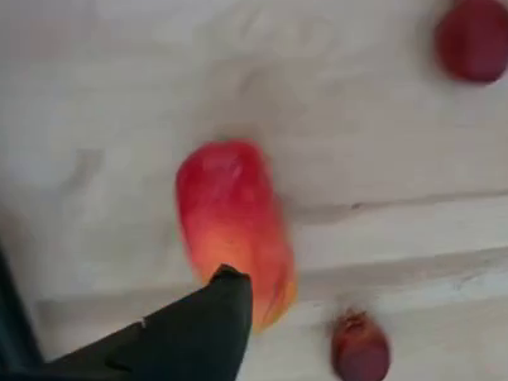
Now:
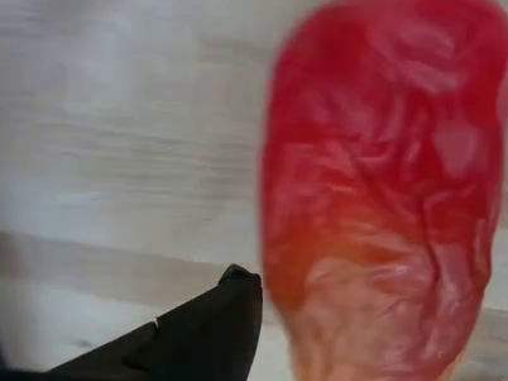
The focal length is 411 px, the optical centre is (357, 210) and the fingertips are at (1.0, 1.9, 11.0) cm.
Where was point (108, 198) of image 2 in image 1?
[109, 260]
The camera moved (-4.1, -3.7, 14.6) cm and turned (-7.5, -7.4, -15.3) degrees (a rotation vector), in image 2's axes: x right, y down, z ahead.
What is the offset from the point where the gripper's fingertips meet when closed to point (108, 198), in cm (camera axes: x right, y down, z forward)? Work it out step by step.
Same point in image 1: (109, 260)
Lens distortion: small
Corrected for the turn = (109, 260) rotated by (7.5, 7.4, 15.3) degrees = (178, 149)
Disparity in x = 178 - 108 = 70 px
Pixels from centre = 178 - 357 = -179 px
Depth = (focal length × move right - pixels from centre × move ahead) / disparity = (411 × (-4.1) - (-179) × 14.6) / 70 = (-1685.1 - (-2613.4)) / 70 = 928.3 / 70 = 13.3 cm
Right of the camera = (x - centre x) × depth / focal length = (108 - 357) × 13.3 / 411 = -8.1 cm
Down from the camera = (y - centre y) × depth / focal length = (198 - 210) × 13.3 / 411 = -0.4 cm
Offset = (right, down, depth) - fingertips = (-8.1, -0.4, 13.3) - (1.0, 1.9, 11.0) = (-9.1, -2.3, 2.3) cm
Between the fingers? no
